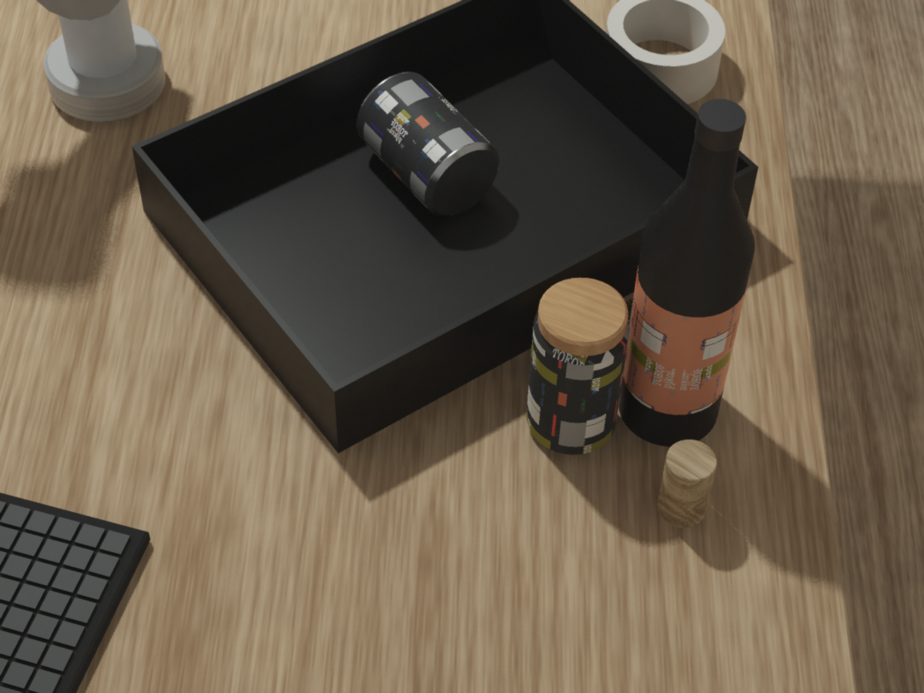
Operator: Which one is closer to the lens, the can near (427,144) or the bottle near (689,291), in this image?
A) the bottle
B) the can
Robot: A)
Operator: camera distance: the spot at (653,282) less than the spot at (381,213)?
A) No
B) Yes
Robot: B)
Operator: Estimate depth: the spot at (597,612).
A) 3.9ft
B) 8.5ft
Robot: A)
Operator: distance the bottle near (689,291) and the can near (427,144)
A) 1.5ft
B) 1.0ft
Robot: B)
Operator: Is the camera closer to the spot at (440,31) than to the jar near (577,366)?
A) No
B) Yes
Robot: A)
